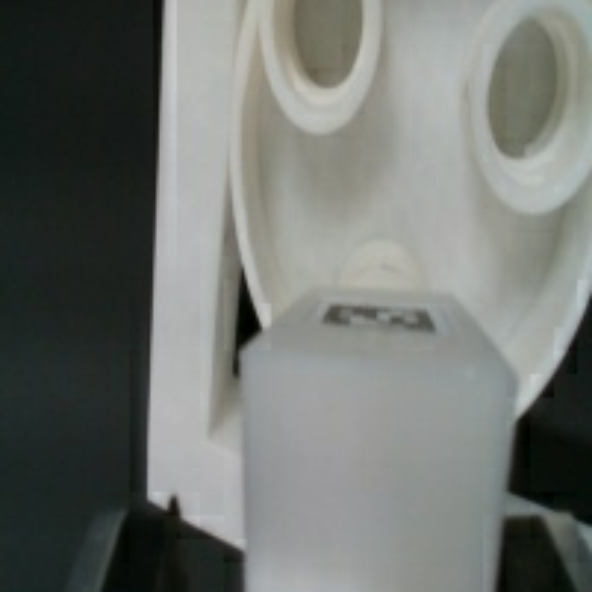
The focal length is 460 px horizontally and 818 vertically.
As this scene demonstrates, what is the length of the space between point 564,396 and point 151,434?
0.14m

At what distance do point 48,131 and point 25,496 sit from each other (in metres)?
0.10

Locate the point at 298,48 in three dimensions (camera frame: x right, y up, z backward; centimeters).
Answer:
(0.1, 4.4, -14.7)

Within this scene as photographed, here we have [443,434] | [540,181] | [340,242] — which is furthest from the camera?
[340,242]

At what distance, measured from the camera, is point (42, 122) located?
0.17m

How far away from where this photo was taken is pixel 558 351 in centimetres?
12.8

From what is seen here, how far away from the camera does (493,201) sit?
145 mm

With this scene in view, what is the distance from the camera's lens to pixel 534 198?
0.420ft

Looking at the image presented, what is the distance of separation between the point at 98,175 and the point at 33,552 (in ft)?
0.36

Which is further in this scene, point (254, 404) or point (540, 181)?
point (540, 181)

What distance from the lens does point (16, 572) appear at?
0.712 feet

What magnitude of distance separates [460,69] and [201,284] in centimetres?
8.7

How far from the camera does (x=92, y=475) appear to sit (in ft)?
0.66

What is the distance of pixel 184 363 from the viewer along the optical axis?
0.491 ft

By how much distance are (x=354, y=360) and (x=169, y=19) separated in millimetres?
93

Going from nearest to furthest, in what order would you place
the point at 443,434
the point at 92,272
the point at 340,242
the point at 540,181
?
the point at 443,434 < the point at 540,181 < the point at 340,242 < the point at 92,272

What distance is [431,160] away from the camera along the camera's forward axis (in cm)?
14.6

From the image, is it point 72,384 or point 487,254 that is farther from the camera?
point 72,384

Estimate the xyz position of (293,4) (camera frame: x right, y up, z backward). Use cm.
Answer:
(-0.1, 5.0, -14.2)

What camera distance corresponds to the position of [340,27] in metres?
0.14

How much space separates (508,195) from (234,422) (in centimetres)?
9.6

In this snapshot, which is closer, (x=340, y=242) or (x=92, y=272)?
(x=340, y=242)

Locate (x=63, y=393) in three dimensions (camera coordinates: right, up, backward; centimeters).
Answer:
(-9.6, -2.3, -19.4)
